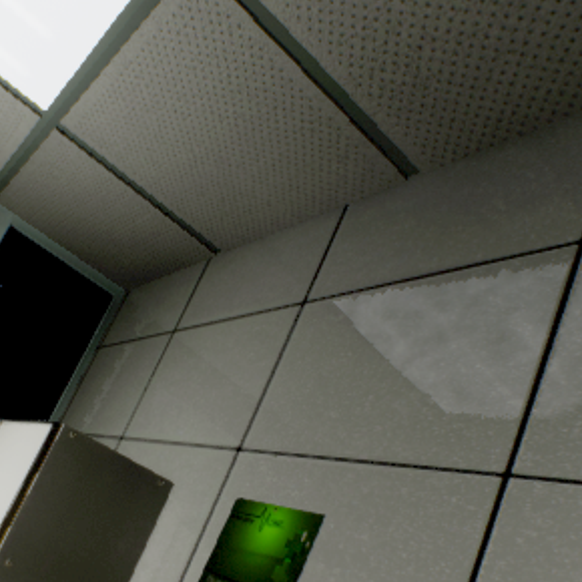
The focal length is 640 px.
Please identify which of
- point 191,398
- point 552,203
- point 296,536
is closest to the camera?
point 296,536

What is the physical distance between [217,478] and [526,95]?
117cm

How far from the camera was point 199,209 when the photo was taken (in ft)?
8.08

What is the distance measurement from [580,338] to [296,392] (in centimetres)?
73

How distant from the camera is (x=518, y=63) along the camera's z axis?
60.7 inches

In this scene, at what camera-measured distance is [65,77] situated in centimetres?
210

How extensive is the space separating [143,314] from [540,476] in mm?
2218

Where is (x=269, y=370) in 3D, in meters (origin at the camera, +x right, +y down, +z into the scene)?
(-0.07, 0.24, 1.87)

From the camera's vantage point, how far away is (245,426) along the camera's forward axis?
1.78m

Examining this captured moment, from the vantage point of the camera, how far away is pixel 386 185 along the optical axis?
1997mm

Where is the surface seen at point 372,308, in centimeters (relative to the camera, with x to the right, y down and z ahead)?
(20, 6, 170)

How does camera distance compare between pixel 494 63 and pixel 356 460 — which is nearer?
pixel 356 460

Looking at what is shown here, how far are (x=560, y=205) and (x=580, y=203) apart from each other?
4 centimetres

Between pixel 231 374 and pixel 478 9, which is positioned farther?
pixel 231 374

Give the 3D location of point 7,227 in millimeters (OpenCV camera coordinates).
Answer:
(-1381, -296, 3058)

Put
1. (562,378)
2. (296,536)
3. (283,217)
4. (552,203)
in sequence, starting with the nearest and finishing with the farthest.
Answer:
(562,378) < (296,536) < (552,203) < (283,217)

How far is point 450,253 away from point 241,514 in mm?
801

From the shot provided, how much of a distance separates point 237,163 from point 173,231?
2.06 feet

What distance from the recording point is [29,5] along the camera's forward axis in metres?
1.89

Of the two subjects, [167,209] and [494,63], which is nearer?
[494,63]

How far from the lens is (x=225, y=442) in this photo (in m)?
1.81

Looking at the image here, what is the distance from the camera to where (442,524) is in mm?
1136

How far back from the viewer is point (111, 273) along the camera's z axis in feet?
10.8
